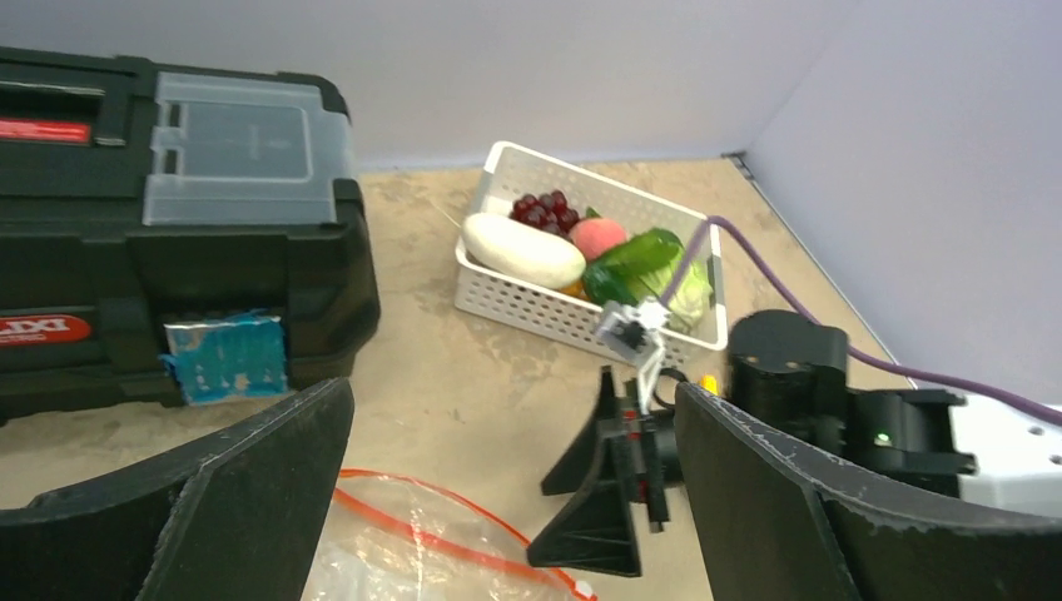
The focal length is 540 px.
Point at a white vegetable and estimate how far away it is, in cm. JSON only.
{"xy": [525, 253], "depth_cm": 51.6}
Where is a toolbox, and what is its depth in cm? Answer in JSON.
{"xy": [189, 297], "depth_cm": 33.3}
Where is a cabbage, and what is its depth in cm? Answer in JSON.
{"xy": [688, 306], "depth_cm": 58.2}
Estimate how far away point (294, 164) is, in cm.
35.7
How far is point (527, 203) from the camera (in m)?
0.617
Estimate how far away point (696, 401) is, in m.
0.128
